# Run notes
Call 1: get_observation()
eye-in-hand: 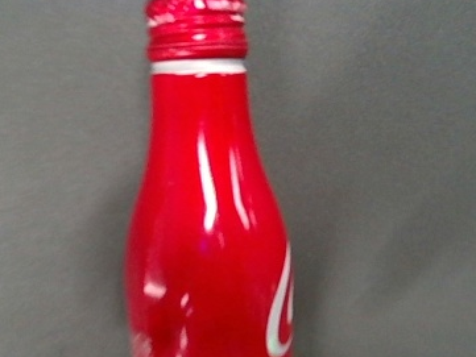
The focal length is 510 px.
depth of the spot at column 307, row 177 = 17.1 cm
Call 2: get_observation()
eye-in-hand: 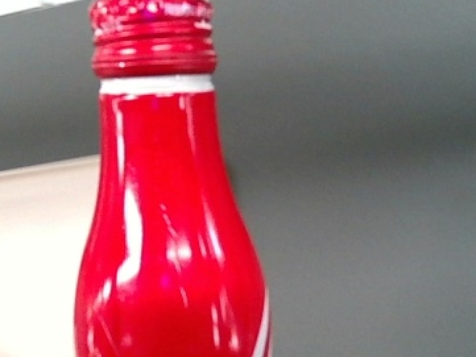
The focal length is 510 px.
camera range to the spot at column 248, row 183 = 45.3 cm
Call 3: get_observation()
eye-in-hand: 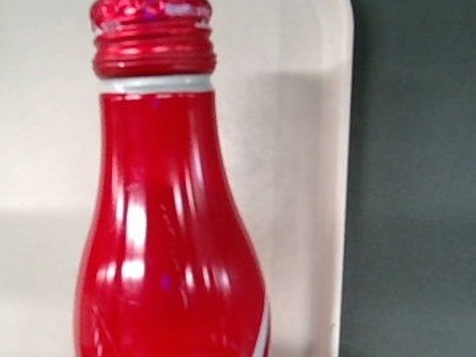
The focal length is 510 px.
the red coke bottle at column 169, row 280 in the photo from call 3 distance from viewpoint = 10.6 cm
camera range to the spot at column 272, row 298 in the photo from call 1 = 13.2 cm
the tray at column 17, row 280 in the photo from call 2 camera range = 46.6 cm
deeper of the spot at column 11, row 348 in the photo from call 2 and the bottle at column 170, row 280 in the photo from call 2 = The spot at column 11, row 348 in the photo from call 2
